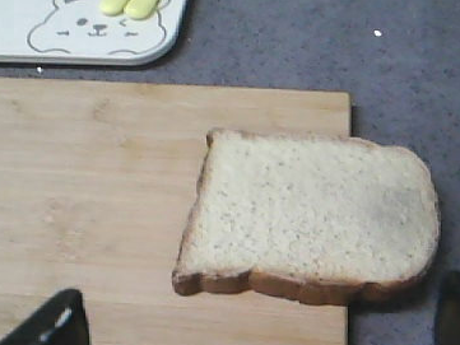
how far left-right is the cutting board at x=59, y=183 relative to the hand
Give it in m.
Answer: 0.127 metres to the left.
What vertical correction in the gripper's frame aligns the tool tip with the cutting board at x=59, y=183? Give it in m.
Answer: 0.083 metres down.
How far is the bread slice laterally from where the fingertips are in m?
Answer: 0.023 metres to the right.
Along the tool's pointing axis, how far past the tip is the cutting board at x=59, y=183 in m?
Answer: 0.263 metres.
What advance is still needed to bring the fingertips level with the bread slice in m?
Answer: 0.213 metres.
